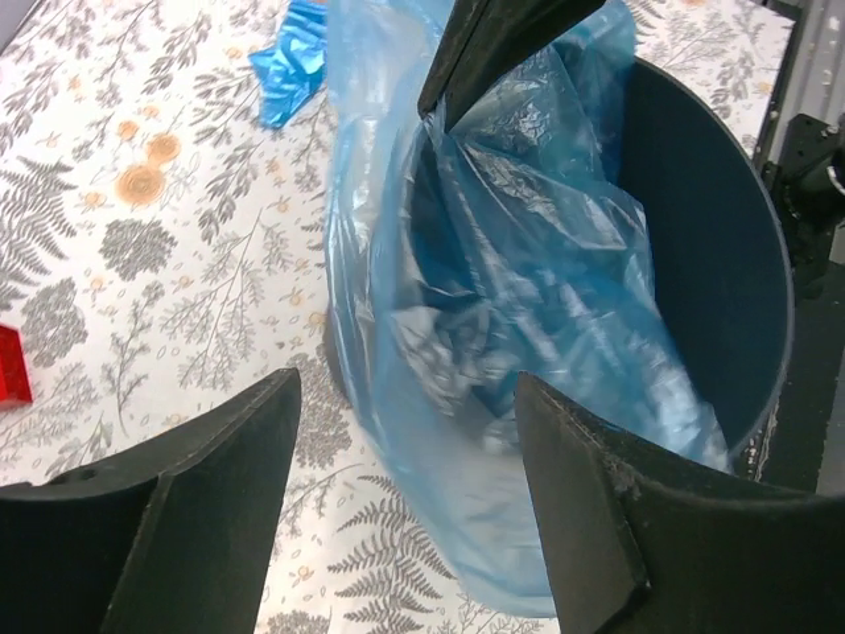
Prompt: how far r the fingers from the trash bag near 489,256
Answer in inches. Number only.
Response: 2.5

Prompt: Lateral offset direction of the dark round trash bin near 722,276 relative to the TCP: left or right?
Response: right

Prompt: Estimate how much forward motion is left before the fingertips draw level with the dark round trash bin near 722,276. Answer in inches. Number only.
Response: 3.9

